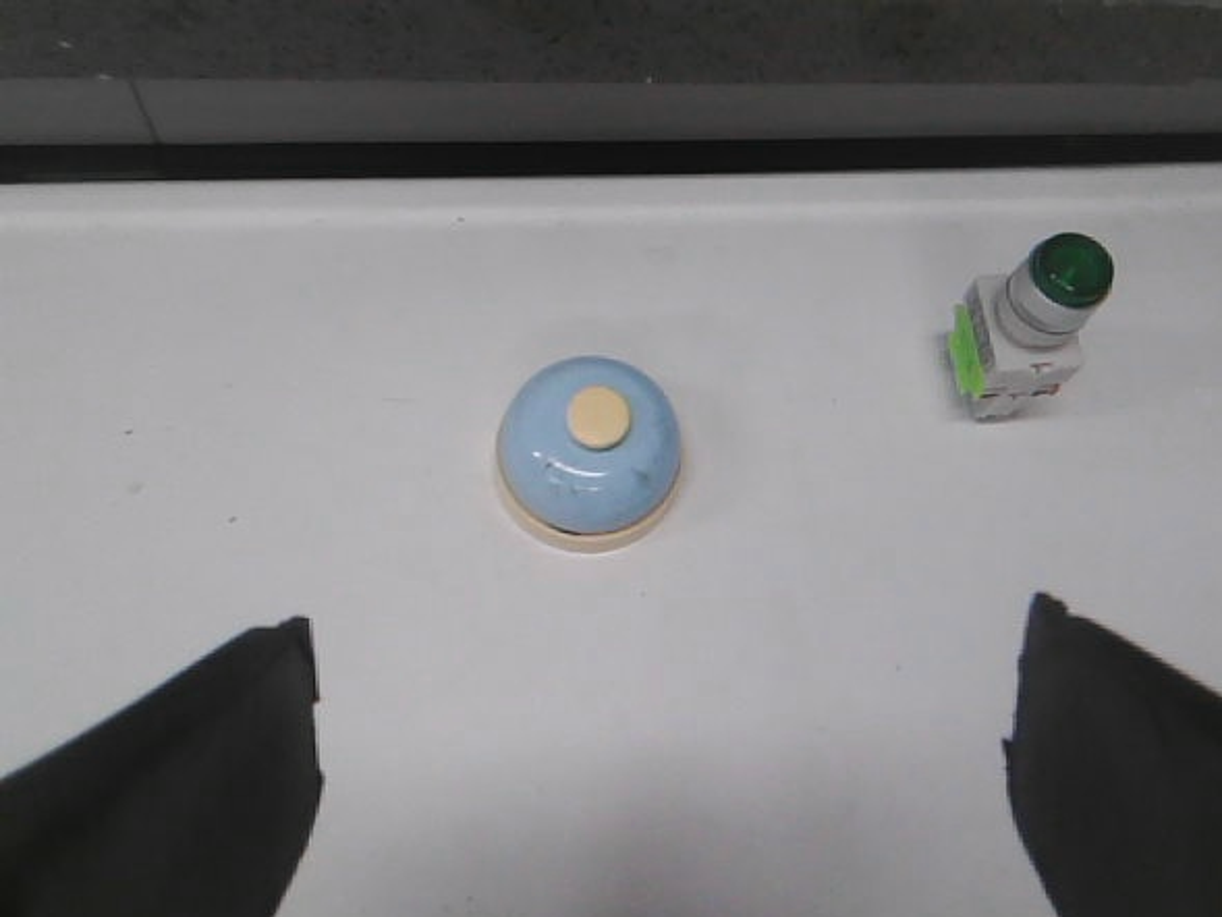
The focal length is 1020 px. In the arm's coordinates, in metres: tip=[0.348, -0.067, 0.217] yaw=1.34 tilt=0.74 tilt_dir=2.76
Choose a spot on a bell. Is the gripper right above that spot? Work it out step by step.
Bell: pixel (592, 455)
Where the gripper would land: (540, 813)
Error right in the image ≈ 0.006 m
Error up in the image ≈ 0.097 m
Image right, in the arm's axes = (cos(yaw), sin(yaw)) = (cos(1.34), sin(1.34)) = (0.229, 0.973)
Image up, in the arm's axes = (-sin(yaw), cos(yaw)) = (-0.973, 0.229)
Move = error right × image right + error up × image up = 0.006 × (0.229, 0.973) + 0.097 × (-0.973, 0.229) = (-0.093, 0.028) m
Target = tip + move = (0.348, -0.067) + (-0.093, 0.028) = (0.255, -0.039) m
Distance to move = √((-0.093)² + 0.028²) = 0.097 m
Lined up (within 0.02 m)? 0.097 ≥ 0.02, so no
